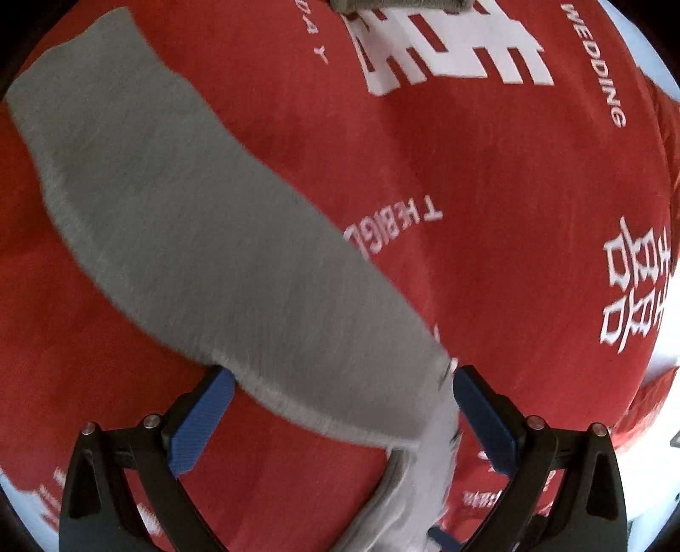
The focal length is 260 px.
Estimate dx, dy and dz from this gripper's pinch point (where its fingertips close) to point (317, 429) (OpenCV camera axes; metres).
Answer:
(-0.015, 0.072, 0.039)

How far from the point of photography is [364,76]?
28.2 centimetres

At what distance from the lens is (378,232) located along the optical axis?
27.8 cm

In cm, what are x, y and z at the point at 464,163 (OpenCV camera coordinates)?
(16.9, -16.3, 29.4)

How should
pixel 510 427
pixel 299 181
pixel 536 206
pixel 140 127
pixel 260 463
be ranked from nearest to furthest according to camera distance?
pixel 510 427, pixel 140 127, pixel 260 463, pixel 299 181, pixel 536 206

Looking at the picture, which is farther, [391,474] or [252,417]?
[391,474]

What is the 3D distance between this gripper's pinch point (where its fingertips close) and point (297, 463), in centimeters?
10.3

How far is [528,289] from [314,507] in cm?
40.8

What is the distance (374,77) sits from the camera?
283mm

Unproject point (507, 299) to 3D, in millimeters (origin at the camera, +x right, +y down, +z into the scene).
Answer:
(268, 24, 350)

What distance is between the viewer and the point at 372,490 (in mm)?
194

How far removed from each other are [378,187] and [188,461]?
1.013 feet

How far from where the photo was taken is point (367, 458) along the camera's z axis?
0.680 feet

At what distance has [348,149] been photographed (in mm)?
251

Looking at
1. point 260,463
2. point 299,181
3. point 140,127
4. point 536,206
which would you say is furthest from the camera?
point 536,206

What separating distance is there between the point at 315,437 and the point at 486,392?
0.451ft

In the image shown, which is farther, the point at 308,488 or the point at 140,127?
the point at 308,488

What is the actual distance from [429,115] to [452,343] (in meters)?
0.365

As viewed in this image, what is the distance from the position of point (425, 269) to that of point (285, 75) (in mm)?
316

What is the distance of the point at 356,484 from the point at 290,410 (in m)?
0.122

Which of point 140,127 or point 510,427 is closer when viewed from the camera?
point 510,427

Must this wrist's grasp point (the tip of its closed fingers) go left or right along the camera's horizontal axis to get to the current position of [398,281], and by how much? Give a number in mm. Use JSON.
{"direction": "right", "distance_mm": 72}

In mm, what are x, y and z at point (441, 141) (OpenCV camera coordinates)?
(138, -191, 291)

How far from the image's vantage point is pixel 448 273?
14.56 inches

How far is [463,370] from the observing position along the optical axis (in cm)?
9.7

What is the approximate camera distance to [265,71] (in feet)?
0.493

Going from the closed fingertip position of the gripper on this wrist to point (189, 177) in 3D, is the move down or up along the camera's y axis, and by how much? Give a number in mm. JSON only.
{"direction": "up", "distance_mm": 91}
